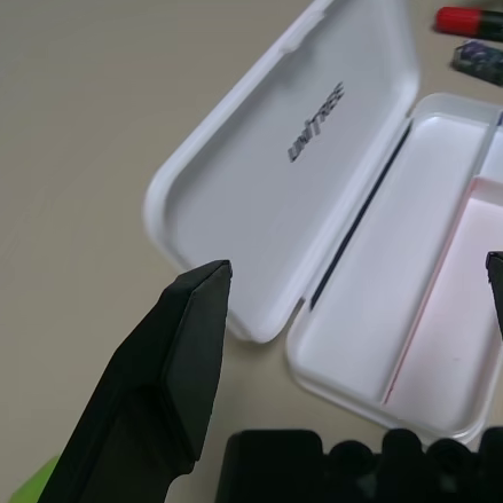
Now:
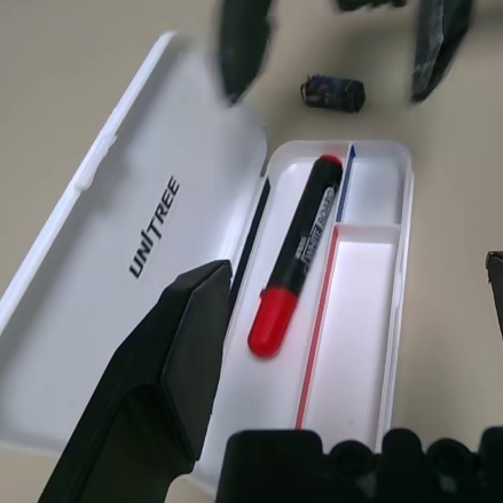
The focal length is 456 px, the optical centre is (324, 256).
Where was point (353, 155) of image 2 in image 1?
[500, 121]
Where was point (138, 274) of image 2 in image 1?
[293, 159]
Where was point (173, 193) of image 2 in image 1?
[337, 98]
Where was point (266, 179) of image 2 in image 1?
[410, 121]
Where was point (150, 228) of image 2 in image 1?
[313, 121]
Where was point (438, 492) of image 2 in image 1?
on the gripper
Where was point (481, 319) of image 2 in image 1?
out of view
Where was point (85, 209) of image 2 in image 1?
[274, 77]
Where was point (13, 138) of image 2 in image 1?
[163, 31]
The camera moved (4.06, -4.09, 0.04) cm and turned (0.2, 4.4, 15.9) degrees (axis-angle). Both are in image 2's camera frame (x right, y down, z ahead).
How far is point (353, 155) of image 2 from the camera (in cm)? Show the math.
In image 1: (500, 121)
Lens distortion: small
With the camera's turn undone = (500, 121) rotated by (-0.2, -4.4, -15.9) degrees = (419, 88)
Shift in y = 88 - 155 = -67 px
Pixels from centre = 88 - 256 = -168 px
Depth = (focal length * move down - pixels from centre * move ahead) / shift = (456 * (-4.09) - (-168) * 0.04) / (-67) = (-1865.04 - (-6.72)) / (-67) = -1858.32 / (-67) = 27.7 cm
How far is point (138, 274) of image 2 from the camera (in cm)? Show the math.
In image 1: (293, 159)
Lens distortion: small
With the camera's turn undone = (293, 159) rotated by (-0.2, -4.4, -15.9) degrees = (233, 177)
Shift in y = 177 - 274 = -97 px
Pixels from centre = 177 - 256 = -79 px
Depth = (focal length * move down - pixels from centre * move ahead) / shift = (456 * (-4.09) - (-79) * 0.04) / (-97) = (-1865.04 - (-3.16)) / (-97) = -1861.88 / (-97) = 19.2 cm
